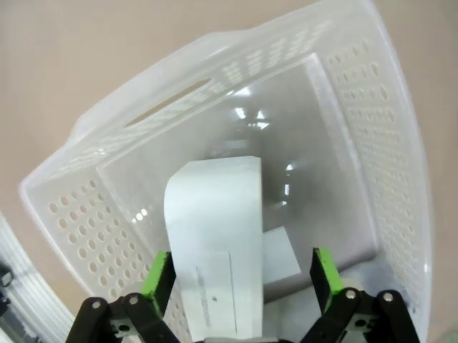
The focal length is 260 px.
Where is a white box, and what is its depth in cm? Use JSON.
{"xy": [215, 214], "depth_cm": 11.9}
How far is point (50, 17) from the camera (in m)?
0.159
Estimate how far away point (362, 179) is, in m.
0.180
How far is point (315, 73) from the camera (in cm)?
16.1
